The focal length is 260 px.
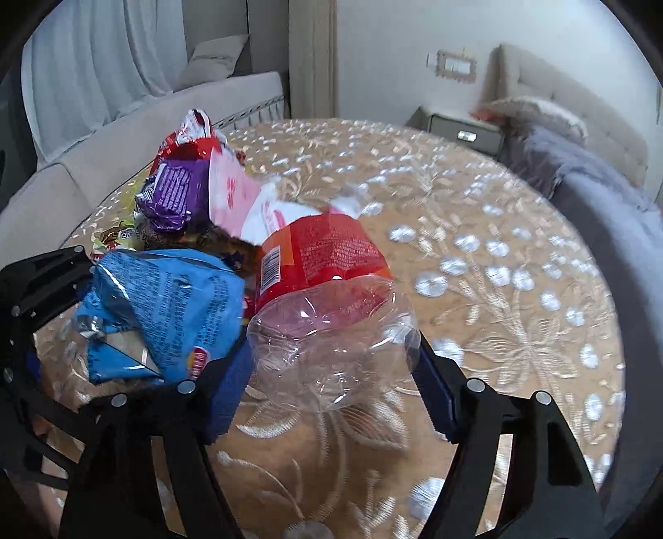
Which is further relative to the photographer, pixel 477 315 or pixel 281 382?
pixel 477 315

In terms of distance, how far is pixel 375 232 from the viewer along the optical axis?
218mm

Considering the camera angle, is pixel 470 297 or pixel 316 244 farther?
pixel 470 297

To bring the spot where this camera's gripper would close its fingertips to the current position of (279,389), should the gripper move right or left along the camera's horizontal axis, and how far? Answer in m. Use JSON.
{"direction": "left", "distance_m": 0.024}

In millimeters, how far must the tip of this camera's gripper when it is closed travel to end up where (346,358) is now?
32

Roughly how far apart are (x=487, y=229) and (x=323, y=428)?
23.9 cm

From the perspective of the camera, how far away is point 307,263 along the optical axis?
12.0 centimetres

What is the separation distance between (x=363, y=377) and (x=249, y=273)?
0.368 ft

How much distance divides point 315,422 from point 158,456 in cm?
9.9

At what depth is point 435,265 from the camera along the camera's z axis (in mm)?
192

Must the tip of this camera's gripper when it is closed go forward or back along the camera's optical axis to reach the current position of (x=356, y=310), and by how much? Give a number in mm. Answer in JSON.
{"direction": "back", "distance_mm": 24}

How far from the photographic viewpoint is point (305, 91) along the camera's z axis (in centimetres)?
95.1

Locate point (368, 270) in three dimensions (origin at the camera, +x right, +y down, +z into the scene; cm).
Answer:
(1.8, -0.1, 12.2)

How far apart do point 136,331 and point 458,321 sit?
0.18 meters

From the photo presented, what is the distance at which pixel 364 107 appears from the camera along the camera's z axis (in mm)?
1463

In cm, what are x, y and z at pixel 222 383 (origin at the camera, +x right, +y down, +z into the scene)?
(-3.7, 3.8, 7.5)

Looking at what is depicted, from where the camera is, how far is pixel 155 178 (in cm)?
12.0

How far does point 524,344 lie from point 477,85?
1836 mm

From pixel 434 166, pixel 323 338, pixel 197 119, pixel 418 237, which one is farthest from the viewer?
pixel 434 166

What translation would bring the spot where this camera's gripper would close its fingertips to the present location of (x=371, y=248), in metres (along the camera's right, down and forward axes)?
(0.020, -0.049, 0.005)

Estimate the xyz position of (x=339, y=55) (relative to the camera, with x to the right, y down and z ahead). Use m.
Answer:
(0.058, -1.395, 1.195)

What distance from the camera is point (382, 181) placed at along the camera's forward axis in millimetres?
286

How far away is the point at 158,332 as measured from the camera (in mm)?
83

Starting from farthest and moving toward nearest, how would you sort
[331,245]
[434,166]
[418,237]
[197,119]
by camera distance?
[434,166], [418,237], [197,119], [331,245]

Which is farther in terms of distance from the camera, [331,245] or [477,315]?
[477,315]

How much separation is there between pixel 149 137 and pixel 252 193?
485 millimetres

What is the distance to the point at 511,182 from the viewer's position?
1.050ft
